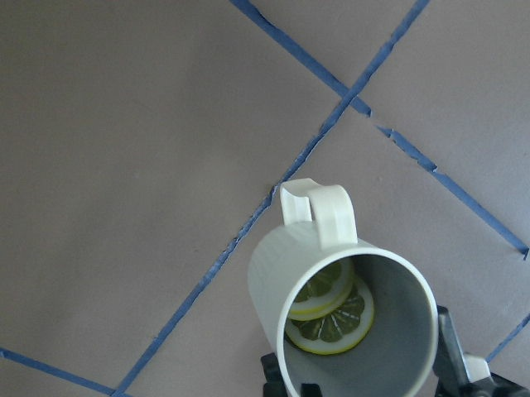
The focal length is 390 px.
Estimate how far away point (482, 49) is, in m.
0.361
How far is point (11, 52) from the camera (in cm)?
29.4
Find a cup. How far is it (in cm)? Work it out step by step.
Pixel: (295, 254)
Endpoints: (248, 287), (429, 287)
Apparent span = 429 - 248 = 181 px
Actual span: about 10.0 cm
Depth = focal length * actual span / apparent span = 390 * 10.0 / 181 = 21.5 cm
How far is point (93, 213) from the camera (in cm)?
34.8
